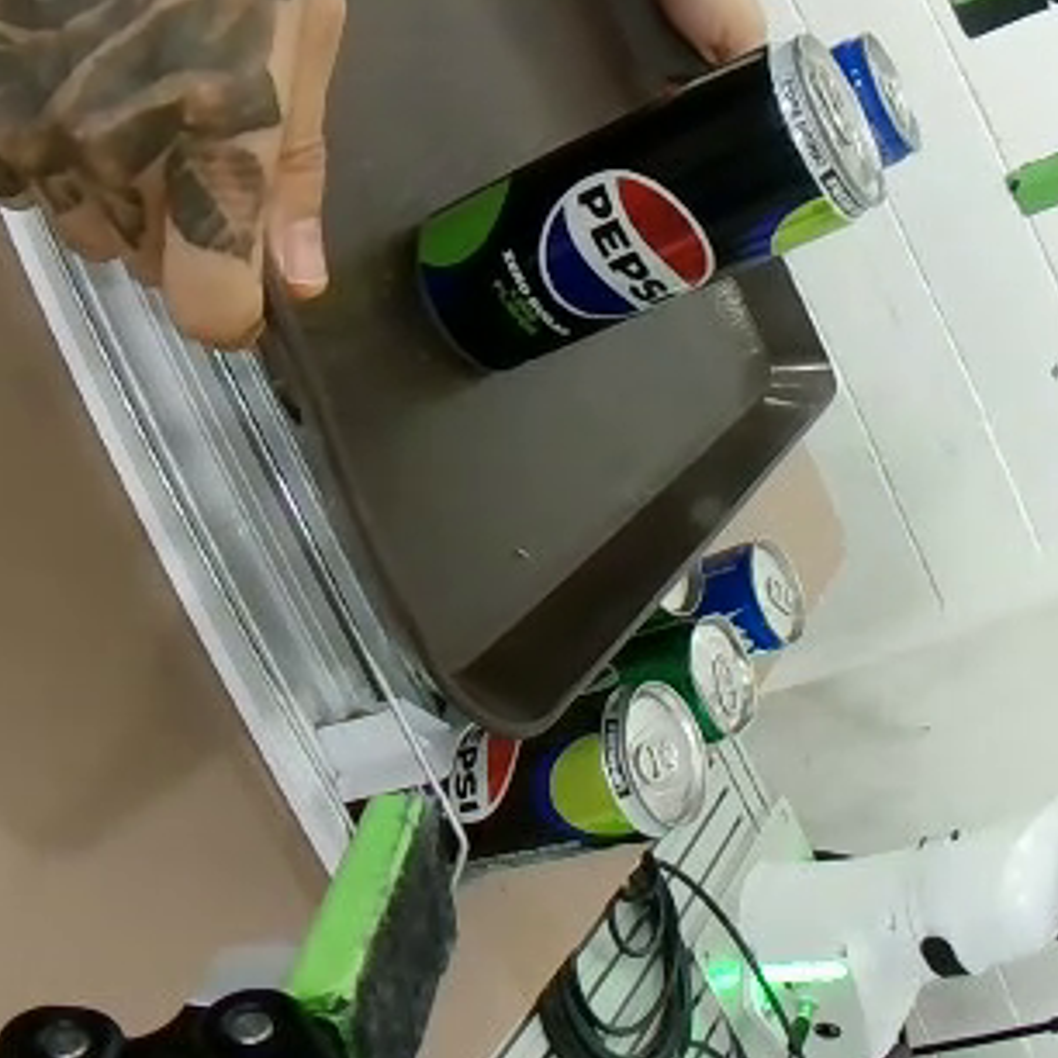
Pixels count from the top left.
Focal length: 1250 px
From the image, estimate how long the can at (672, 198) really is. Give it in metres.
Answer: That's around 0.150 m.
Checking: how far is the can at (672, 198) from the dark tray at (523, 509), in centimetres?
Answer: About 12.3 cm, straight-line.
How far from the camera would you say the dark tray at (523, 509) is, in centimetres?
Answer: 42.1 cm or so.
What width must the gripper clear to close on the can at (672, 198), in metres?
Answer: Around 0.055 m across.
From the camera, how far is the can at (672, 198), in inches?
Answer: Its depth is about 14.1 in.
